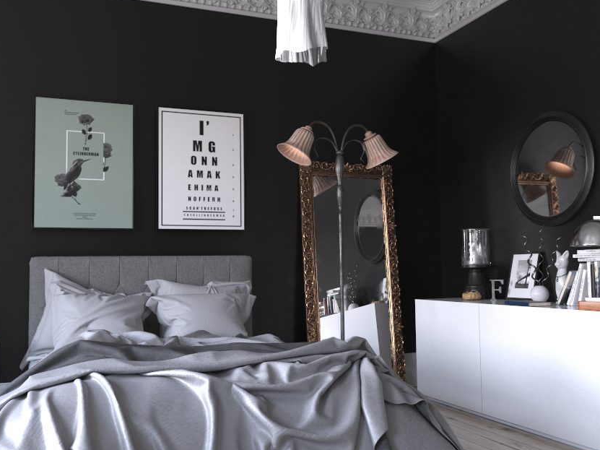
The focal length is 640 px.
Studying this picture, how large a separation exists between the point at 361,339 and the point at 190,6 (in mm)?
3586

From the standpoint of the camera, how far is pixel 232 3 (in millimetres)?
5846

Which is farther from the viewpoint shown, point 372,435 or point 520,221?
point 520,221

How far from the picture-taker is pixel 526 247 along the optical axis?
5.38 m

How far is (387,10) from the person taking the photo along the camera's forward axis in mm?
6439

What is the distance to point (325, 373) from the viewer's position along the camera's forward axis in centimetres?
311

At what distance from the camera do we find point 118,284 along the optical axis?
5203 millimetres

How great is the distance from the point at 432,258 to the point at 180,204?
8.61ft

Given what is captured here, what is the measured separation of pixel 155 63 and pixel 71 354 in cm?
311

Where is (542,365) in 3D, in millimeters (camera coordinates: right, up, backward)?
(1637, -945, -4281)

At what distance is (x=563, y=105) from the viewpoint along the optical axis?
501 cm

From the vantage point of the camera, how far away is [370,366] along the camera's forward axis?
3.23 meters

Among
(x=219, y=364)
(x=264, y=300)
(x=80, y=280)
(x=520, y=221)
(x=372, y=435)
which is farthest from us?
(x=264, y=300)

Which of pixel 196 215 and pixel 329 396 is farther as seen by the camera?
pixel 196 215

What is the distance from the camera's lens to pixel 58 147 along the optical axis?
5.22 m

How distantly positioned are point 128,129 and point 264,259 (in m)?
1.64

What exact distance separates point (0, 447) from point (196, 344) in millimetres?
1545

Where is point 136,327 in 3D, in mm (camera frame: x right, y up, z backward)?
(-1198, -754, -4727)

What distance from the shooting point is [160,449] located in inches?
105

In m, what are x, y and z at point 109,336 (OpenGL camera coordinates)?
(-1.14, -0.66, -3.84)

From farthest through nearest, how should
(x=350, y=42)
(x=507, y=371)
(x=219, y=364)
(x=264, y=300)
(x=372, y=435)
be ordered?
(x=350, y=42)
(x=264, y=300)
(x=507, y=371)
(x=219, y=364)
(x=372, y=435)

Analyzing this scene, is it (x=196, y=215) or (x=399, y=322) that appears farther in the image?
(x=399, y=322)

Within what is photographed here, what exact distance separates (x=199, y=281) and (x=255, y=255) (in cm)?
62
